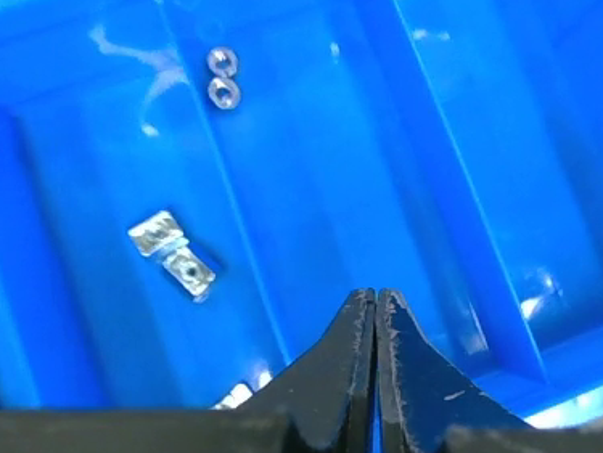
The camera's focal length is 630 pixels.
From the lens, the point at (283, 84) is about 288 mm away.
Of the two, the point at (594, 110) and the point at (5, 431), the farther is the point at (594, 110).
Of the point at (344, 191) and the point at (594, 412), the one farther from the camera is the point at (344, 191).
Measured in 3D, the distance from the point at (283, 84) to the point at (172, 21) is 55 mm.
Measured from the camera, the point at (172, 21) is 260 mm away.
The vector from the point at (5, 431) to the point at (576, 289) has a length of 274 mm.
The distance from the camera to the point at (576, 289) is 271 mm.
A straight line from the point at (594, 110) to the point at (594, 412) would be 141 mm long.
